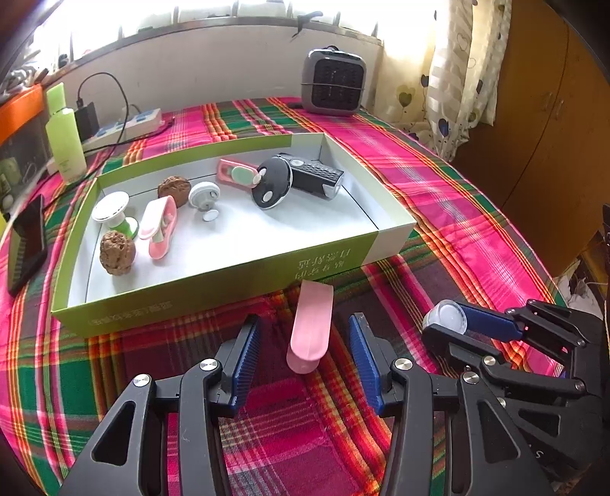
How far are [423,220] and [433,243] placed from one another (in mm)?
31

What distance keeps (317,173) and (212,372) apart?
0.168 m

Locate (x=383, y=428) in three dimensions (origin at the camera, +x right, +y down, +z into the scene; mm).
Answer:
(42, 90, 96)

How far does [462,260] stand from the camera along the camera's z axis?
18.1 cm

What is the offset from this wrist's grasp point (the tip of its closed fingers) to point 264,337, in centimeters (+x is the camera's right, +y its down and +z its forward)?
(-2.2, 0.8, -0.7)

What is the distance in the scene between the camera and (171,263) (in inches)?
5.63

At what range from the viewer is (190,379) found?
0.217 feet

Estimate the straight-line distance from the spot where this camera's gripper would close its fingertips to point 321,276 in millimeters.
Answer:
32

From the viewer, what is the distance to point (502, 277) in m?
0.178

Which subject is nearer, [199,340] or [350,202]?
[199,340]

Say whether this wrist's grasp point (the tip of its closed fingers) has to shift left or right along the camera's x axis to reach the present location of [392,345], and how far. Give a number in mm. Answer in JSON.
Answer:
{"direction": "right", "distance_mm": 53}

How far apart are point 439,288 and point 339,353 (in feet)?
0.314

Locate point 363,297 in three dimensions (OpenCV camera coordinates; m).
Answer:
(0.038, 0.025, 0.147)

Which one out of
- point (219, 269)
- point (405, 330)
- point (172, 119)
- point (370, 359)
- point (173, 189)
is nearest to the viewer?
point (370, 359)

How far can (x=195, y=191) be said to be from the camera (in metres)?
0.158

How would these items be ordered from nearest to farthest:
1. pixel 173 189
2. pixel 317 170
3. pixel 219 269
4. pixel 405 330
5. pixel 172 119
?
pixel 219 269 → pixel 405 330 → pixel 173 189 → pixel 317 170 → pixel 172 119

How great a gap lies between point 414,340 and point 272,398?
9.2 centimetres

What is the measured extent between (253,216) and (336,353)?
0.118m

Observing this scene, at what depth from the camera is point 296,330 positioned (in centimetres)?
10.6

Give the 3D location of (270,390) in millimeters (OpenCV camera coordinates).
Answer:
(-17, 67, 106)

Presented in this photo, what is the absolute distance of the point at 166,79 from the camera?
0.351 metres

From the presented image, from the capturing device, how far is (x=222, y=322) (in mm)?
125

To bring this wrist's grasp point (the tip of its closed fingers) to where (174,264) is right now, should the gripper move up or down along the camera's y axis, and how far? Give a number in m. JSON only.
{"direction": "up", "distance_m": 0.031}

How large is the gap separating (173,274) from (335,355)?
11.4 centimetres

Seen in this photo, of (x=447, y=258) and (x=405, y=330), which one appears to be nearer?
(x=405, y=330)

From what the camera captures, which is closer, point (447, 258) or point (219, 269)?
point (219, 269)

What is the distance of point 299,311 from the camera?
0.371 feet
